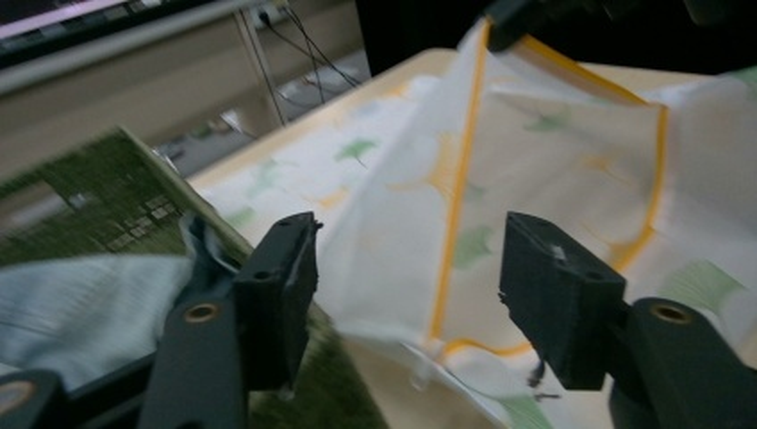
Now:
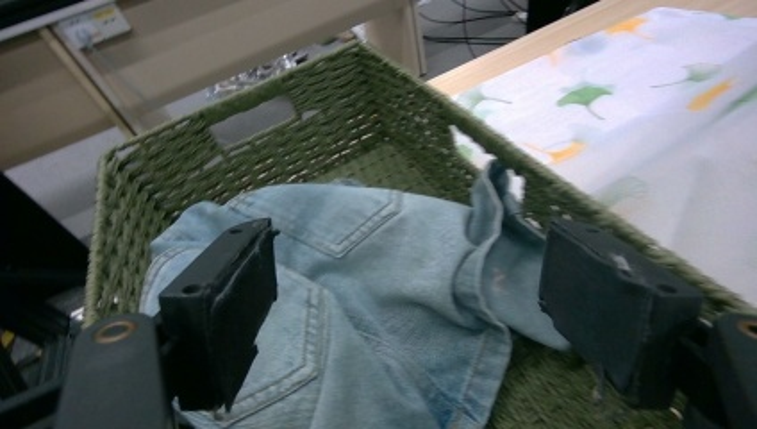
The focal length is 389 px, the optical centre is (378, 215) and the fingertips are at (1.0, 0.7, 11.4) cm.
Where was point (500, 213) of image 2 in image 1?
[195, 259]
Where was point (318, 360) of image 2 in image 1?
out of view
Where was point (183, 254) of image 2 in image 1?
out of view
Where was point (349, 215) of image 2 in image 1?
[69, 289]
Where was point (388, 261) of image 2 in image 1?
[108, 326]
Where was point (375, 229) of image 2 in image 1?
[97, 298]
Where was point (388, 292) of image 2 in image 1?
[107, 357]
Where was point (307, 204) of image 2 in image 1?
[25, 287]
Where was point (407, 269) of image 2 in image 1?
[123, 329]
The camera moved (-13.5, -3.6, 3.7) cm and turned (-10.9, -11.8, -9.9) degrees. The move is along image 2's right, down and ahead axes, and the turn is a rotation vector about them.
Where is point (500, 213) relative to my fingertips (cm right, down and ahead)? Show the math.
In image 1: (195, 259)
Lens distortion: small
With the camera's turn undone = (195, 259) rotated by (10.9, 11.8, 9.9) degrees = (287, 161)
Disparity in x = 287 - 500 = -213 px
Pixels from centre = 287 - 378 = -91 px
Depth = (focal length * move right - pixels from centre * move ahead) / disparity = (389 * (-13.5) - (-91) * 3.7) / (-213) = (-5251.5 - (-336.7)) / (-213) = -4914.8 / (-213) = 23.1 cm
Right of the camera = (x - centre x) * depth / focal length = (500 - 378) * 23.1 / 389 = 7.2 cm
Down from the camera = (y - centre y) * depth / focal length = (213 - 215) * 23.1 / 389 = -0.1 cm
From the fingertips = (right, down, depth) - fingertips = (7.2, -0.1, 23.1) - (1.0, 0.7, 11.4) = (6.2, -0.8, 11.7) cm
Between the fingers? no
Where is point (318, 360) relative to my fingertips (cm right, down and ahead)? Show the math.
In image 1: out of view, so can't triangulate
Depth ≈ 20.9 cm
Right of the camera = (x - centre x) * depth / focal length = (318 - 378) * 20.9 / 389 = -3.2 cm
Down from the camera = (y - centre y) * depth / focal length = (360 - 215) * 20.9 / 389 = 7.8 cm
From the fingertips = (right, down, depth) - fingertips = (-3.2, 7.8, 20.9) - (1.0, 0.7, 11.4) = (-4.2, 7.1, 9.5) cm
Between the fingers? no
